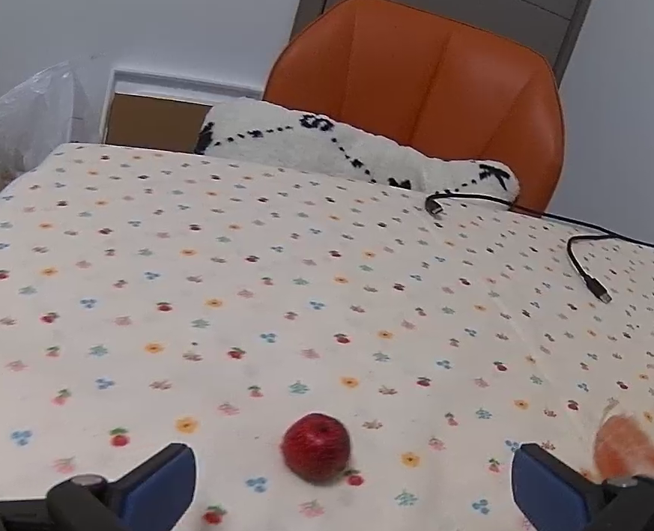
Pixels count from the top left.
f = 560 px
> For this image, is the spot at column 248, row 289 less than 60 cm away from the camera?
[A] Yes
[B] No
A
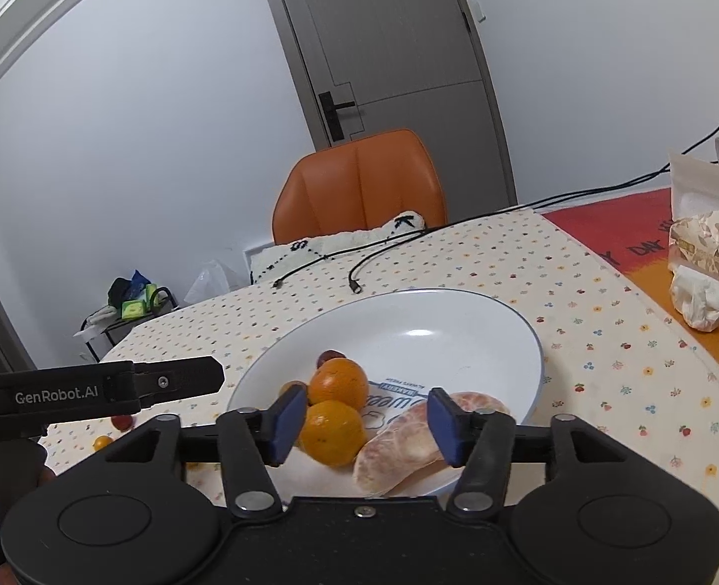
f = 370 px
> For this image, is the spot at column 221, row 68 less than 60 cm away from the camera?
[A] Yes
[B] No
B
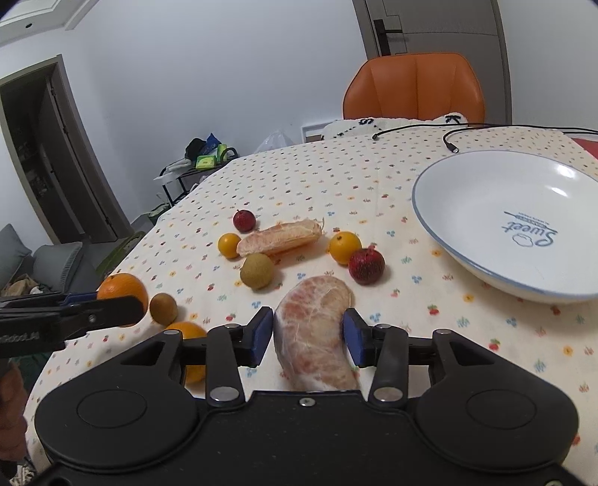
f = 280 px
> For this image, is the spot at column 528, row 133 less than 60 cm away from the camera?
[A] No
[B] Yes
B
